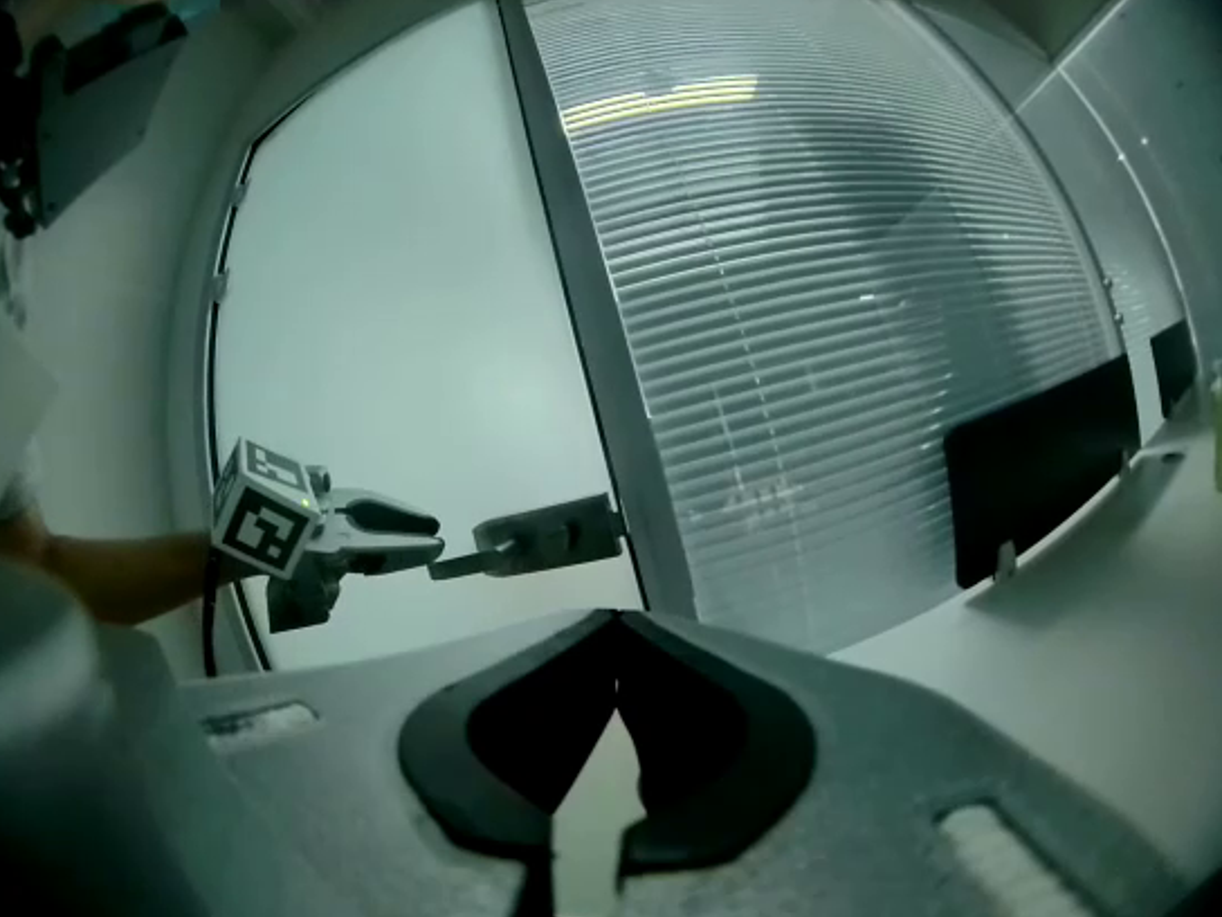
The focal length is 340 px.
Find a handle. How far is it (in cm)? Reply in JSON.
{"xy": [546, 529], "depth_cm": 36.3}
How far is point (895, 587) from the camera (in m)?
0.371
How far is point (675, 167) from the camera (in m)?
0.421
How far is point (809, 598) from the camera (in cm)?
38.6
